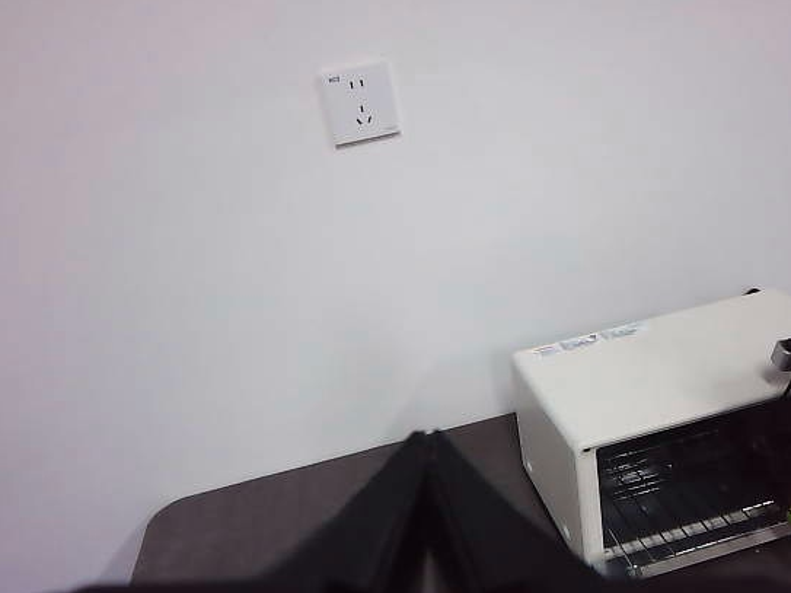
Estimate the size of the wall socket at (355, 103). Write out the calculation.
Physical size ≈ 8.6 cm
Endpoints: (327, 109), (394, 97)
Apparent size = √((394 − 327)² + (109 − 97)²) = 68 px
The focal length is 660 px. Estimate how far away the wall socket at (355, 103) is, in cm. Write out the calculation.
Distance from the camera = focal length × physical size / apparent size = 660 × 8.6 / 68 = 83.5 cm
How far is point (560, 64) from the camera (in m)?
0.862
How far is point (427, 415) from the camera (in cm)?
104.0
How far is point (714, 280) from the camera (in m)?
1.043
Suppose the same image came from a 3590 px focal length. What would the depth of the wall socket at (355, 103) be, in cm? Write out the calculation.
Distance from the camera = focal length × physical size / apparent size = 3590 × 8.6 / 68 = 454.0 cm
